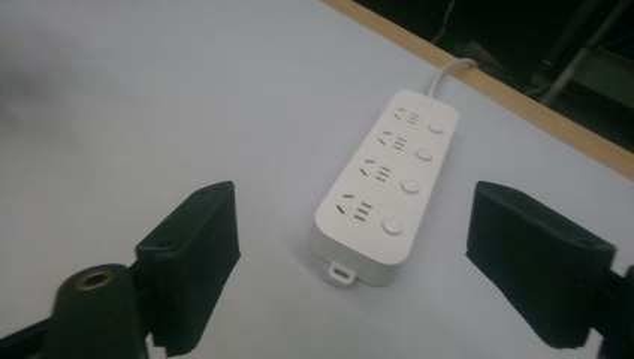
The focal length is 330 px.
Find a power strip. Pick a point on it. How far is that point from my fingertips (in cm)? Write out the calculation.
Where the fingertips would meet: pixel (342, 198), depth ≈ 11.2 cm
Power strip: pixel (371, 211), depth ≈ 22.6 cm
Forward = object depth - fingertip depth = 22.6 - 11.2 = 11.4 cm
Right of the fingertips ≈ 2.9 cm
Down from the fingertips ≈ 1.6 cm
Total distance = √(forward² + right² + down²) = √(11.4² + 2.9² + 1.6²) = 11.9 cm
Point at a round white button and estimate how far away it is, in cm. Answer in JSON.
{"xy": [392, 223], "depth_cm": 22.0}
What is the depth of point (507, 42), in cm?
164.3
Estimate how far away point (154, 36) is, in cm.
39.4
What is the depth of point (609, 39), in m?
1.309
